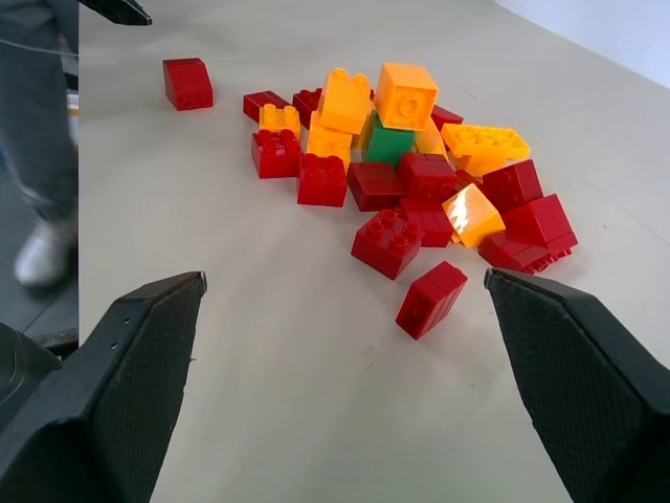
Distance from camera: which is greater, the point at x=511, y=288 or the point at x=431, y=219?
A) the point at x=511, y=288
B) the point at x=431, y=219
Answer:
B) the point at x=431, y=219
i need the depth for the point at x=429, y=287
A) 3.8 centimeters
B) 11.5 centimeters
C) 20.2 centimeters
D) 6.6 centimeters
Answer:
C) 20.2 centimeters
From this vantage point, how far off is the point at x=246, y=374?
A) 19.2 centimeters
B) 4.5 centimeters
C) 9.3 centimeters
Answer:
A) 19.2 centimeters
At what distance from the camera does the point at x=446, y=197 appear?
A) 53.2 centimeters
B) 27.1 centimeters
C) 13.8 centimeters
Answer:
B) 27.1 centimeters
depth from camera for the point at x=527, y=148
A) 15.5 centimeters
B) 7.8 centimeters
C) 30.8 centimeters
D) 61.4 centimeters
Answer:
C) 30.8 centimeters
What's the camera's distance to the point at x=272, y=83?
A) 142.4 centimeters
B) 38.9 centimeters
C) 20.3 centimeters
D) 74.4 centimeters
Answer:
B) 38.9 centimeters
